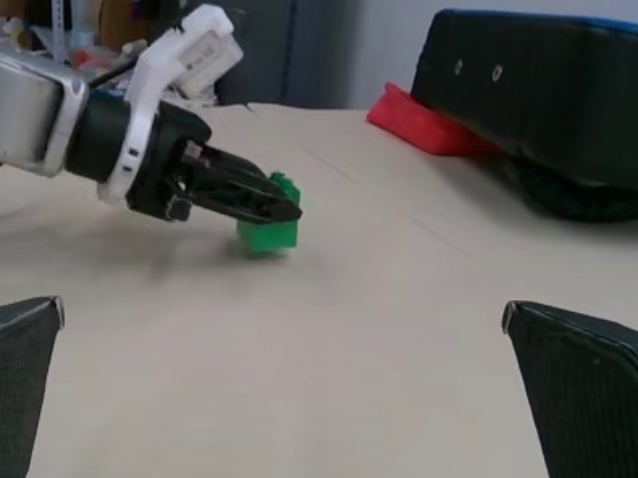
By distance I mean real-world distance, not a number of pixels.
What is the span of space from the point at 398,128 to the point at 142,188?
0.47m

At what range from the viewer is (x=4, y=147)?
31.3 centimetres

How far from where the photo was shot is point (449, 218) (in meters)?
0.52

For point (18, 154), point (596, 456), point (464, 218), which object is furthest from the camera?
point (464, 218)

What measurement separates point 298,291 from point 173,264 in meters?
0.08

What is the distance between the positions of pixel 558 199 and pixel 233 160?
314 millimetres

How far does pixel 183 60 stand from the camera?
13.31 inches

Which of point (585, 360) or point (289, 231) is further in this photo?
point (289, 231)

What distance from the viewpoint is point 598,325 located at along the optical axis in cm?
8.6

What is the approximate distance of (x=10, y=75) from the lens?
0.30m

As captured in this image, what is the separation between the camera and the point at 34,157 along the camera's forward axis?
0.32 metres

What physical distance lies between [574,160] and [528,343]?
44.5 cm

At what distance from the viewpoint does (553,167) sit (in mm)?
516

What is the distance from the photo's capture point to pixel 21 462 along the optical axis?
7.8cm

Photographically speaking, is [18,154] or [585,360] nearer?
[585,360]

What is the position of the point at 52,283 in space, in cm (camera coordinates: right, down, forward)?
(-14.5, 2.4, 33.3)

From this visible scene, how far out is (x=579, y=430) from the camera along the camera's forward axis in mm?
83

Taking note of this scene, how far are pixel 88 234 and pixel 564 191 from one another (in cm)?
38.6

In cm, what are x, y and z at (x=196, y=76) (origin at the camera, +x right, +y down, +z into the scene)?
(-6.7, -8.8, 34.9)

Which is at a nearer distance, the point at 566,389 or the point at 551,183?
the point at 566,389

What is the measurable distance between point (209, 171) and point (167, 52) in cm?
6.6

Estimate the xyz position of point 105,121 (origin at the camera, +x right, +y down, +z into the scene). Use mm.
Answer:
(-111, -61, 325)

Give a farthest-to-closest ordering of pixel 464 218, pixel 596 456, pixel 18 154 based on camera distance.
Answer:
pixel 464 218 > pixel 18 154 > pixel 596 456
